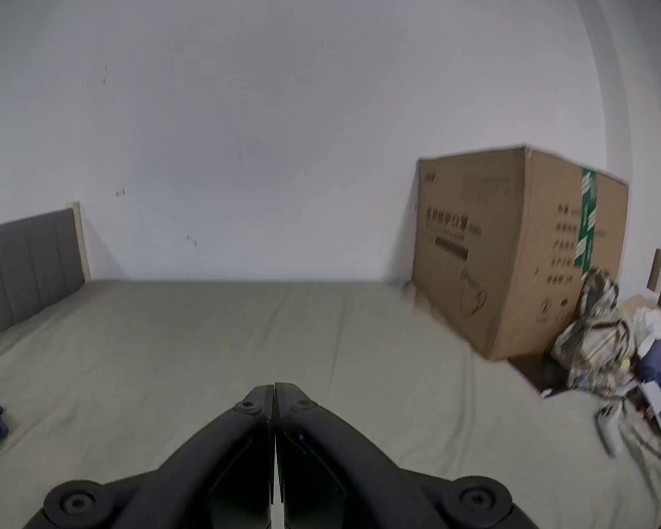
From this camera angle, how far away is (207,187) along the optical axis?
3.306ft

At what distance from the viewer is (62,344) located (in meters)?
0.503

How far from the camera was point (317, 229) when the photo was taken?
110.3cm

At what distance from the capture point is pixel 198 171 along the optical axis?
0.985 meters

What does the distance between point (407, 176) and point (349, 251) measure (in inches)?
15.23

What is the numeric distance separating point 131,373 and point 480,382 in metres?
0.770

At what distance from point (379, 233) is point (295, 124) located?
54.0 centimetres

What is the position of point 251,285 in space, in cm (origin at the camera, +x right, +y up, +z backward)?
(-30.7, -8.1, -106.1)

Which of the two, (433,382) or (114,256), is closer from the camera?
(433,382)

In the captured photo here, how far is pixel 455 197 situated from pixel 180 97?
1081 millimetres

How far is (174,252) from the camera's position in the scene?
3.485 ft

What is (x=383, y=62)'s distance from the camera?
93.6cm

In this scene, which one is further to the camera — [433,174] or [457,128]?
[457,128]

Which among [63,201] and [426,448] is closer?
[426,448]

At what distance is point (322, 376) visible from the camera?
0.565 m

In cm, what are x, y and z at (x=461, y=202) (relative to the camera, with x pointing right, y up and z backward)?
(39.7, 18.0, -78.2)

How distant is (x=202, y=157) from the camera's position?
97.1 centimetres

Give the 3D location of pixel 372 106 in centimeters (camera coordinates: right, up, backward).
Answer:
(18.2, 60.8, -98.9)

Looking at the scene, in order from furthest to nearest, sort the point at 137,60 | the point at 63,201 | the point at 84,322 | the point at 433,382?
the point at 63,201
the point at 137,60
the point at 84,322
the point at 433,382

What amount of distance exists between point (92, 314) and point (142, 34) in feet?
3.953

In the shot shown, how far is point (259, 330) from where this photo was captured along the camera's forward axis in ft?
2.389

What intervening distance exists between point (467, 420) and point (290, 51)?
126.3cm

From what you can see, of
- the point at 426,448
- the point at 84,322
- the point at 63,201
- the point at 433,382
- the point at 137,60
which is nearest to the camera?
the point at 426,448
